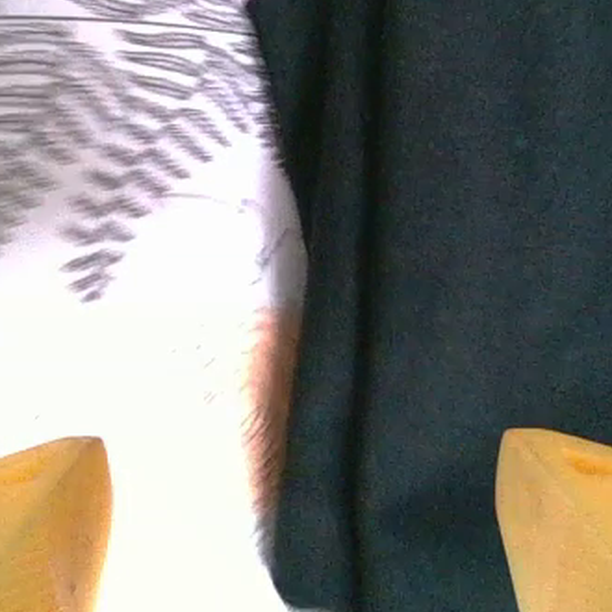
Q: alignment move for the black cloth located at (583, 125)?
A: 63 millimetres to the right, 17 millimetres up
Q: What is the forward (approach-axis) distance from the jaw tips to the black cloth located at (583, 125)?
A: Roughly 83 millimetres
